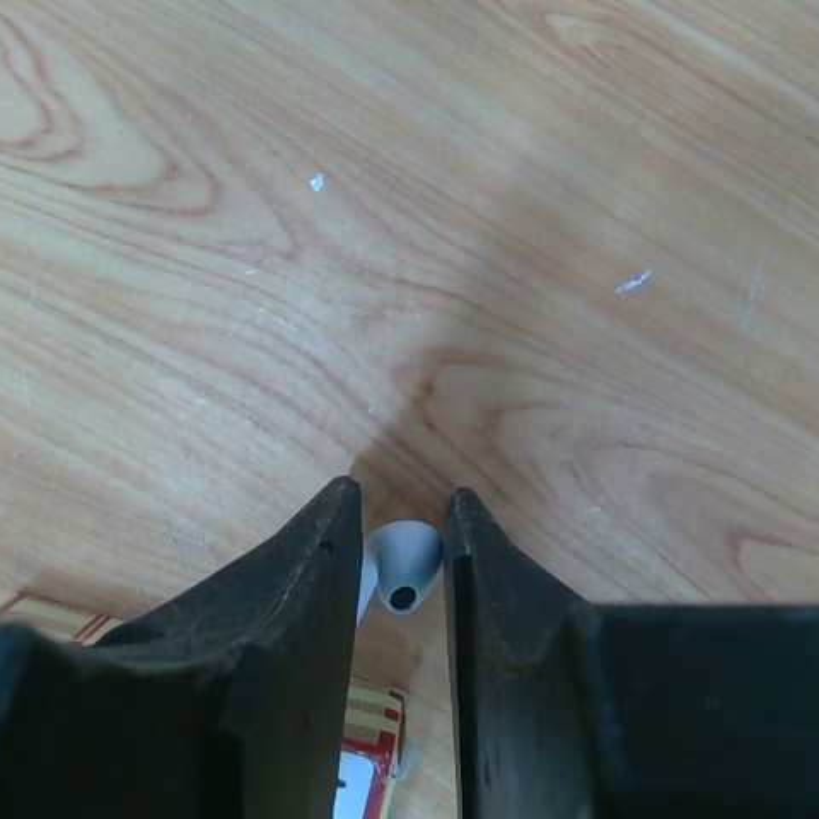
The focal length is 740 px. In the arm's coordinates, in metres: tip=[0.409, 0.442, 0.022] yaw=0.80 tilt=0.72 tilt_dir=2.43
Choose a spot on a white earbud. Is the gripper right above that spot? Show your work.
White earbud: pixel (403, 545)
Going straight down, the gripper lands at: (401, 490)
Gap right in the image ≈ 0.001 m
Gap up in the image ≈ -0.011 m
Image right, in the arm's axes = (cos(yaw), sin(yaw)) = (cos(0.80), sin(0.80)) = (0.697, 0.717)
Image up, in the arm's axes = (-sin(yaw), cos(yaw)) = (-0.717, 0.697)
Move = gap right × image right + gap up × image up = 0.001 × (0.697, 0.717) + (-0.011) × (-0.717, 0.697) = (0.009, -0.007) m
Goal = tip + move = (0.409, 0.442) + (0.009, -0.007) = (0.418, 0.435) m
Length of the move = √(0.009² + (-0.007)²) = 0.011 m
Lined up (within 0.02 m)? 0.011 < 0.02, so yes
